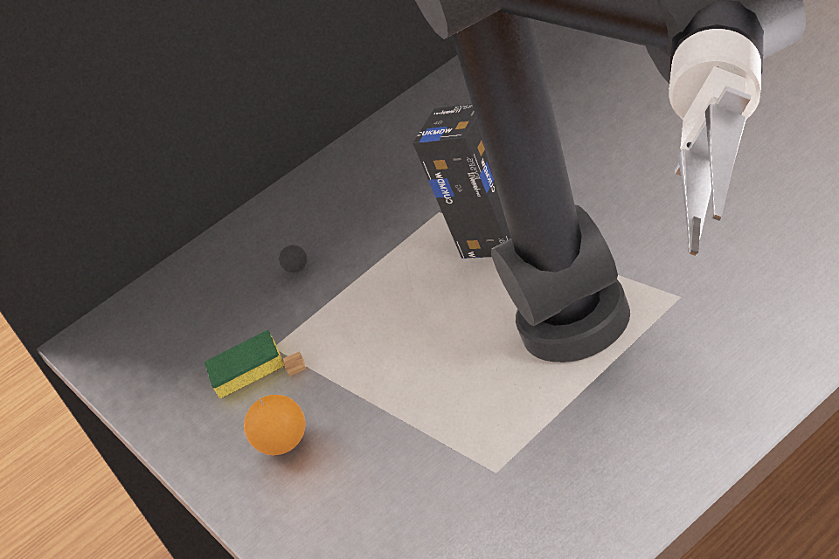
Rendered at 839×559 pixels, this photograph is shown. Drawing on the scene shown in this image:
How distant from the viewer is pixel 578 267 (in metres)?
1.378

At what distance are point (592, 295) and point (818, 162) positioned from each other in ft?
1.178

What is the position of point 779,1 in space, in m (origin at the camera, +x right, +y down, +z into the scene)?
(0.295, -0.228, 1.053)

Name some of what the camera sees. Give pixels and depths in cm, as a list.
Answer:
- block (294,363): 158.6 cm
- box (462,180): 157.2 cm

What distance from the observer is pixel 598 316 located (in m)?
1.416

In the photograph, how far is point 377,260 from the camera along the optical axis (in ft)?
5.676

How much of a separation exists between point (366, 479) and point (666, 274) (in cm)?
42.1

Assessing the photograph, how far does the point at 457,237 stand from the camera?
1.639 meters

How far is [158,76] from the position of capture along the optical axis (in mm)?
1848

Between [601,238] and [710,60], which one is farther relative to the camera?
[601,238]

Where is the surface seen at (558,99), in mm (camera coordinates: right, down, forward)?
(206, -267, 1900)

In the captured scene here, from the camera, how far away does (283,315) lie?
1.706 meters

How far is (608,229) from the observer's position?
1.599 meters

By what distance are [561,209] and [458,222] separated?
326mm

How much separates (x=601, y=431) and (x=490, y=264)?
0.364 metres

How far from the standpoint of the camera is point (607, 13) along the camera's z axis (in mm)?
1069

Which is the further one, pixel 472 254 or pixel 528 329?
pixel 472 254

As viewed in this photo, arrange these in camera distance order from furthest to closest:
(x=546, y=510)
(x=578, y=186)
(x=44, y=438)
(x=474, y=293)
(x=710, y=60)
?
(x=44, y=438)
(x=578, y=186)
(x=474, y=293)
(x=546, y=510)
(x=710, y=60)
